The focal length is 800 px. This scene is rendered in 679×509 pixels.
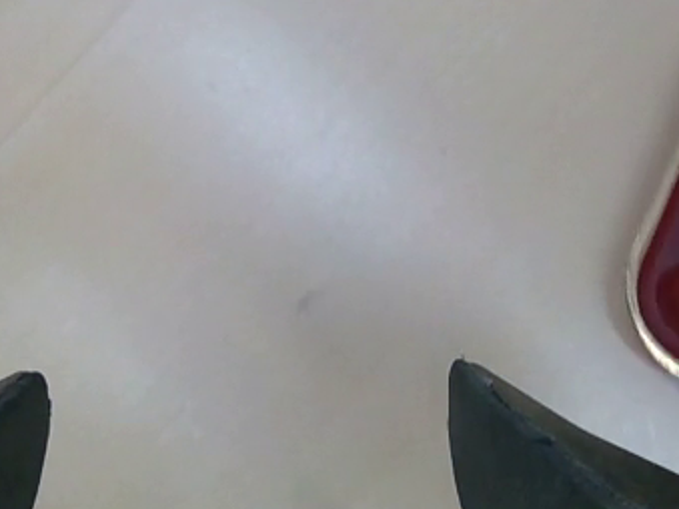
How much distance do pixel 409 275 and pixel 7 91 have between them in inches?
7.11

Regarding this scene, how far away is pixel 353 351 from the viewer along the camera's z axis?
0.906ft

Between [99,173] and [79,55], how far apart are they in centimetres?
5.0

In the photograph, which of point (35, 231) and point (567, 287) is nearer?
point (567, 287)

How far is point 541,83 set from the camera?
277 mm

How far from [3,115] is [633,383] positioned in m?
0.257

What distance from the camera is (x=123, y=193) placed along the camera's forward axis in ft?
0.984

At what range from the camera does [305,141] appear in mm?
290

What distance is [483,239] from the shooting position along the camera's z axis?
0.898ft

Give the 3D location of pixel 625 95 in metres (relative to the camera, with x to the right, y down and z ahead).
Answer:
(0.094, -0.053, 0.272)

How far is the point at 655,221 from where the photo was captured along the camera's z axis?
25.8 centimetres

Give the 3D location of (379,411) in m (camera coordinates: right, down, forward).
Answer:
(0.013, 0.054, 0.272)

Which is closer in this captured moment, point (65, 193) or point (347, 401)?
point (347, 401)

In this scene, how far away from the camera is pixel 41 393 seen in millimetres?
139

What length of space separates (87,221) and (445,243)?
13.7 cm

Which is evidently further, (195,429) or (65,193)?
(65,193)

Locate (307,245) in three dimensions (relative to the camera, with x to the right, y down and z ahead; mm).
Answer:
(-12, -3, 284)

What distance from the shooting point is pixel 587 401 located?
260 mm

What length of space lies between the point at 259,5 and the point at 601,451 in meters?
0.241

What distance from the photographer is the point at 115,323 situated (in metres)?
0.293

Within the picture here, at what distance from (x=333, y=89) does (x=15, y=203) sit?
134 millimetres
